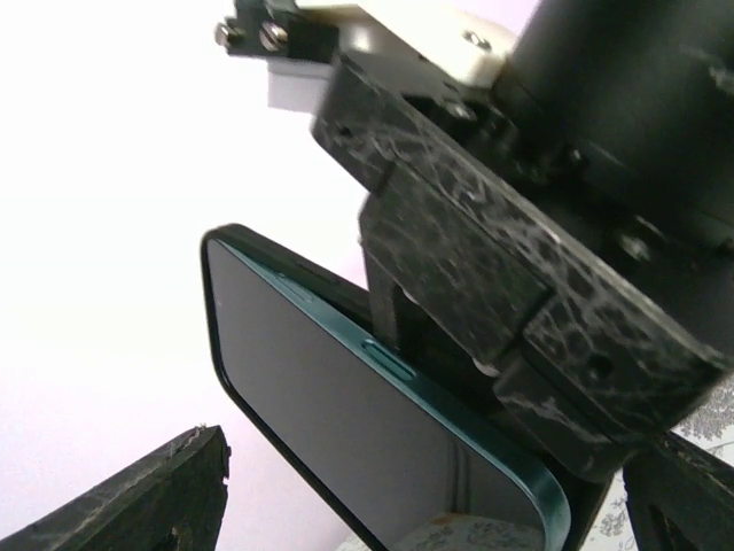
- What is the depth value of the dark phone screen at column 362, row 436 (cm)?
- 13.5 centimeters
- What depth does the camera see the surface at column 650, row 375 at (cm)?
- 5.0 centimeters
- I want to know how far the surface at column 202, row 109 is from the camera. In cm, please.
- 41.2 centimeters
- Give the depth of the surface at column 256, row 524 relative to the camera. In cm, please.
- 48.8 centimeters
